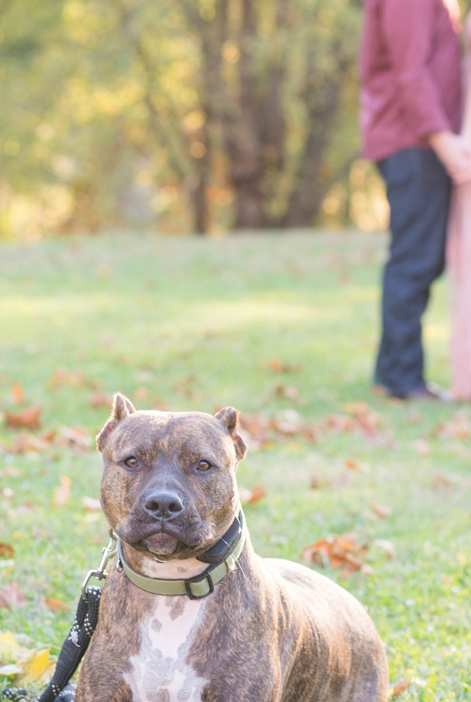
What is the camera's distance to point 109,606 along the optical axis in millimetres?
2807

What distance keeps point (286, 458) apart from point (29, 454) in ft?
4.05

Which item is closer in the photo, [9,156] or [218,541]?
[218,541]

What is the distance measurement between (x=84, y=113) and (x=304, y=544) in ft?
90.5

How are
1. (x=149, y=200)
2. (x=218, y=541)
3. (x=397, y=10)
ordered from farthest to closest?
1. (x=149, y=200)
2. (x=397, y=10)
3. (x=218, y=541)

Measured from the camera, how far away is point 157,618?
2709 mm

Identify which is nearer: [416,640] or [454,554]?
[416,640]

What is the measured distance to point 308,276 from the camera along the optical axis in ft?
45.3

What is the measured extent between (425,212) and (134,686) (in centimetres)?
507

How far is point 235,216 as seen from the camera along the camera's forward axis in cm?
2158

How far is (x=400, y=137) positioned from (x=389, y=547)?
10.9 ft

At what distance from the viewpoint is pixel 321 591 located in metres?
3.24

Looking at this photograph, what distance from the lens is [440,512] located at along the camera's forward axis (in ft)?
16.9

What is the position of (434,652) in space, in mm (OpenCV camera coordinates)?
(627, 947, 3811)

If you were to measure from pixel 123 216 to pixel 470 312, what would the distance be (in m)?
31.8

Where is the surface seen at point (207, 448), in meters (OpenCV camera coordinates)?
(-0.06, 0.21, 2.61)

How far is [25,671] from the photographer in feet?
11.2

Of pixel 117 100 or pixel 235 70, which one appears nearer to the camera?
pixel 235 70

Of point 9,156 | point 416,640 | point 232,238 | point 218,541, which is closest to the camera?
point 218,541

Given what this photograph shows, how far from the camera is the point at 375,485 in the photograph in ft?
17.8

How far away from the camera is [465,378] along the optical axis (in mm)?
7564

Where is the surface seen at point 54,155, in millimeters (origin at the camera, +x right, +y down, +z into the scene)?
(-4882, -5280, 31723)

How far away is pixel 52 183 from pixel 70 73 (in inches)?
460
